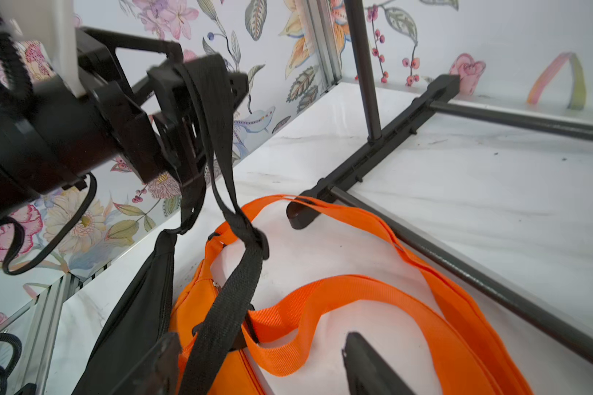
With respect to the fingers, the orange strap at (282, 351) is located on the right.
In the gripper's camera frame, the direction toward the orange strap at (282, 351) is down.
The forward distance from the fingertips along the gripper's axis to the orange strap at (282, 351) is 6.8 centimetres.
